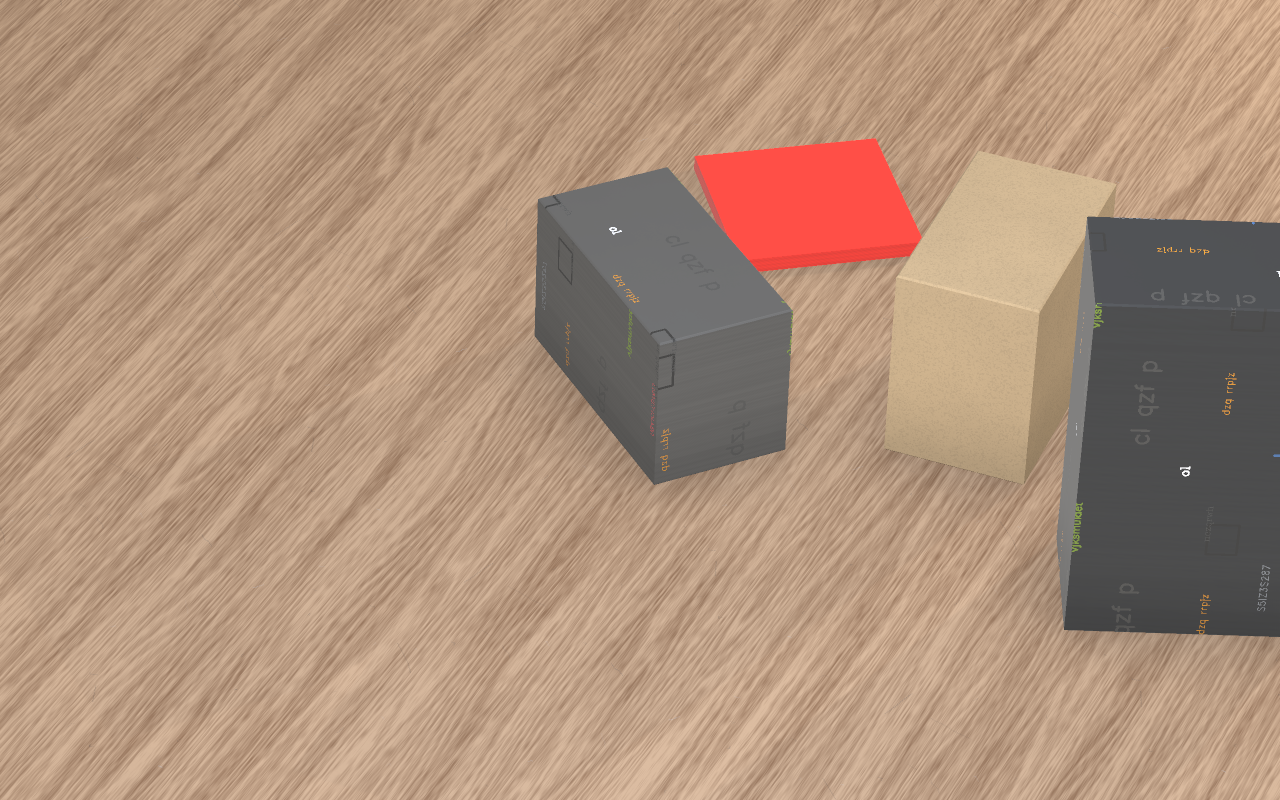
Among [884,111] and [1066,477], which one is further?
[884,111]

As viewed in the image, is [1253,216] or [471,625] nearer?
[471,625]

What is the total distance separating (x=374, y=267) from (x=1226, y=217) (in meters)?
0.405

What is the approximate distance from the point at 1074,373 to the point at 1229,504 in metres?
0.088

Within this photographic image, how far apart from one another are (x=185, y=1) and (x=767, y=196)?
334 millimetres

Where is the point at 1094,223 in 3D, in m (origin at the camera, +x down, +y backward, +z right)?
(-0.073, -2.267, 0.189)

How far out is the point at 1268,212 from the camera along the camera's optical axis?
2.584 m

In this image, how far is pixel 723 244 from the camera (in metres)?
2.412

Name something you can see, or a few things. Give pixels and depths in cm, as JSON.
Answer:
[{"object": "tile", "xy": [809, 204], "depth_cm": 256.4}]

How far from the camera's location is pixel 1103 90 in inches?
104.97

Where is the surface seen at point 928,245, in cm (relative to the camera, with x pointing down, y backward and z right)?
(-6.8, -238.5, 12.6)

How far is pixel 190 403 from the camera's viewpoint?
243.3 centimetres

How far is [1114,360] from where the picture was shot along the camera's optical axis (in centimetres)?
223.6

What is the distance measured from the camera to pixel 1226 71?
8.805 ft

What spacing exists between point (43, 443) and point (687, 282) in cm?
29.4

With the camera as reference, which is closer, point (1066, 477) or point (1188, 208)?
point (1066, 477)

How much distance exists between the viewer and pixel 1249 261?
224.8 cm

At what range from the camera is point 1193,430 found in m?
2.256
